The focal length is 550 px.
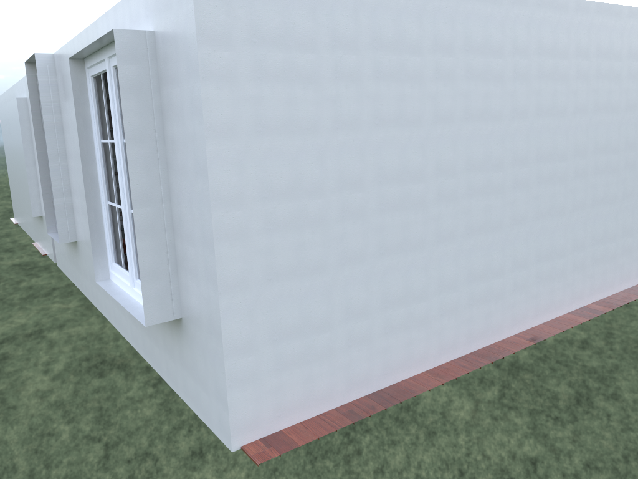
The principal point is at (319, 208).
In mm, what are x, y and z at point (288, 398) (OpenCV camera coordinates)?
(-202, 1269, 3695)

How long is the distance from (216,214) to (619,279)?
15.8 ft

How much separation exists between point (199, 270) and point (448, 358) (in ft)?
7.44

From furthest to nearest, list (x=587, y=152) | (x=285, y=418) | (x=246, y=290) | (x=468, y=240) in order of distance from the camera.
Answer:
(x=587, y=152) > (x=468, y=240) > (x=285, y=418) > (x=246, y=290)

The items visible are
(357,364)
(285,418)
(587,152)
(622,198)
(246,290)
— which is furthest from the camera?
(622,198)

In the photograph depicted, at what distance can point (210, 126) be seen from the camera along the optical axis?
319cm

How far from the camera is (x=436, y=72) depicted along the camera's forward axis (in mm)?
4163

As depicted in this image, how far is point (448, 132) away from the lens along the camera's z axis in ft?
14.1

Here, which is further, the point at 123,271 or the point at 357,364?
the point at 123,271

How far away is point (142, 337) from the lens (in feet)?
16.2

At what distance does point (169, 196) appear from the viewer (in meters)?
3.82

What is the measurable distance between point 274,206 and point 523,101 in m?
2.60

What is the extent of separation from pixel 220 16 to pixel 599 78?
4.02m

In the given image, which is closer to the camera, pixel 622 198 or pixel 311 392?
pixel 311 392

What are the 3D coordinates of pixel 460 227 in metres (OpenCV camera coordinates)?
(1.15, 0.15, 4.49)

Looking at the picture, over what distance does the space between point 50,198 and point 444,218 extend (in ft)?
18.9

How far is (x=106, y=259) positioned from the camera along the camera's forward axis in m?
5.08

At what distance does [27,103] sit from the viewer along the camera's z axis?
9096 millimetres

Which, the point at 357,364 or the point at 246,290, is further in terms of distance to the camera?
the point at 357,364

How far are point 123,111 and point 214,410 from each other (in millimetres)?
2047

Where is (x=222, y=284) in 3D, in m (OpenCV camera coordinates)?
(-0.58, 0.46, 3.34)

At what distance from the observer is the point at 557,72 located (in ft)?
16.5

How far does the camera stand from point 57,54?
21.2ft
